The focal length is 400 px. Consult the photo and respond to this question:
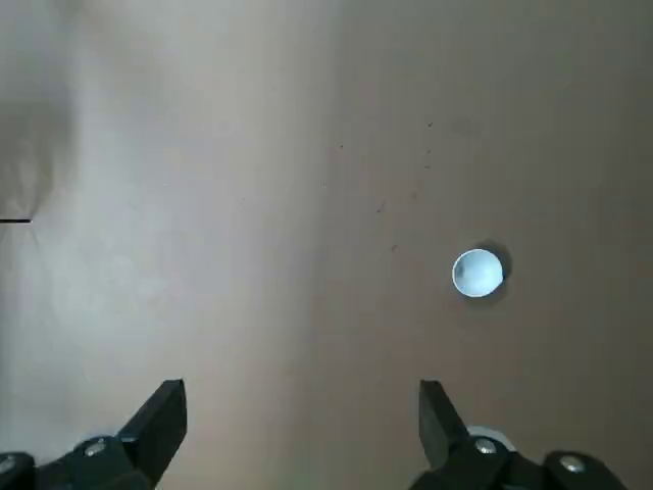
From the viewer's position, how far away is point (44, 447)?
0.658 meters

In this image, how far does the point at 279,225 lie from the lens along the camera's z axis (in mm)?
564

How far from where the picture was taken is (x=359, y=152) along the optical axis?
538 millimetres

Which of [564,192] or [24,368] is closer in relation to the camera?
[564,192]

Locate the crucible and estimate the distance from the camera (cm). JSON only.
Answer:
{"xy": [476, 274], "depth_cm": 54.5}

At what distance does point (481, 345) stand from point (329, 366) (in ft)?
0.736

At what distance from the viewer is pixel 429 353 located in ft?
1.896

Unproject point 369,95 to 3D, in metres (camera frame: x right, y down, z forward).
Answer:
(0.056, -0.202, 0.525)

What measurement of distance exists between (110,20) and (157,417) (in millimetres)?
604

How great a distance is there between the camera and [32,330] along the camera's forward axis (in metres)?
0.624

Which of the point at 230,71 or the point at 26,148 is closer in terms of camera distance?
the point at 230,71

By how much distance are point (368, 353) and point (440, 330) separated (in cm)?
11.0

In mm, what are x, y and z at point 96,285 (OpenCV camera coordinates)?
(-355, 59, 602)

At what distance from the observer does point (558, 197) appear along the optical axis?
20.74 inches

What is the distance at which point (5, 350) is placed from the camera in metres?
0.633

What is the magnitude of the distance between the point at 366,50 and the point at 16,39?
0.486 m

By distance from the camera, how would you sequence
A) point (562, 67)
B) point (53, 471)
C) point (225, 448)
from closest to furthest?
point (53, 471) < point (562, 67) < point (225, 448)

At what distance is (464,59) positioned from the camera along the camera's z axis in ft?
1.667
